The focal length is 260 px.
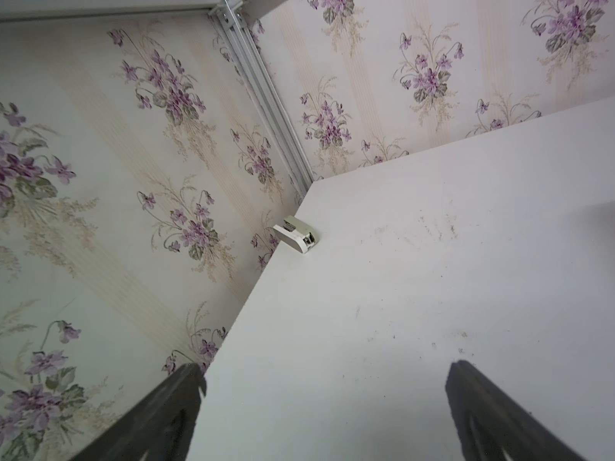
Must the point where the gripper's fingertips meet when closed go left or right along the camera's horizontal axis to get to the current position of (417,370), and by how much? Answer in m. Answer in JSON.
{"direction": "right", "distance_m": 0.088}

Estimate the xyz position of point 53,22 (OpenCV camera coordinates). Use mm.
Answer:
(-264, -204, 288)

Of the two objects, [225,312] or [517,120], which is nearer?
[225,312]

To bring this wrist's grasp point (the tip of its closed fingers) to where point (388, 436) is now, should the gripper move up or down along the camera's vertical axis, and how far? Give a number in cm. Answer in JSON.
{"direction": "down", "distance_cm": 9.8}

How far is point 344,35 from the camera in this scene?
1.589 feet

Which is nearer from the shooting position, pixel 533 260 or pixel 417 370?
pixel 417 370

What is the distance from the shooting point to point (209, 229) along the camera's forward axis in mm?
423

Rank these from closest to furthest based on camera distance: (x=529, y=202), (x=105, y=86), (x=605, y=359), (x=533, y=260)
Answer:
1. (x=605, y=359)
2. (x=533, y=260)
3. (x=529, y=202)
4. (x=105, y=86)

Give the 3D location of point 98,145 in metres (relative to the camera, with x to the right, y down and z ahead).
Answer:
(-0.238, -0.092, 0.313)

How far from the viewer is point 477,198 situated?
338 mm

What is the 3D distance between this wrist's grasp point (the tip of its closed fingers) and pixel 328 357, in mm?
189

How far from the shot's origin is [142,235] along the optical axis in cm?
33.9

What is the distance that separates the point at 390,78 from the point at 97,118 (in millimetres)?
473

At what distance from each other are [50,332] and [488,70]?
27.23 inches

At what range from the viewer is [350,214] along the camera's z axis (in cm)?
45.9

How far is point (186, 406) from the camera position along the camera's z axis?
0.089 metres

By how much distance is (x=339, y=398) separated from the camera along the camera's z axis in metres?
0.232

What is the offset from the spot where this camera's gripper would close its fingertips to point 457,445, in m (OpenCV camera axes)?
(0.096, 0.088, 0.075)

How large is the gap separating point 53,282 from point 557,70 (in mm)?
744

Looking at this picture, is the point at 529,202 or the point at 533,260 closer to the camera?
the point at 533,260

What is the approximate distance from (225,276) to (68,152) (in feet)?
0.781

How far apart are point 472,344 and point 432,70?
462 millimetres

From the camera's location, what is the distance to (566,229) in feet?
0.799

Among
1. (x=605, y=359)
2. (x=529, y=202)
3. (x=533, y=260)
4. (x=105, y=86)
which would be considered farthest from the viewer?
(x=105, y=86)

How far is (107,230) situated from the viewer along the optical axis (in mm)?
309

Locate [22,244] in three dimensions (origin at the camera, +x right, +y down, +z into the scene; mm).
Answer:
(-257, 11, 254)

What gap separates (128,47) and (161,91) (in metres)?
0.055
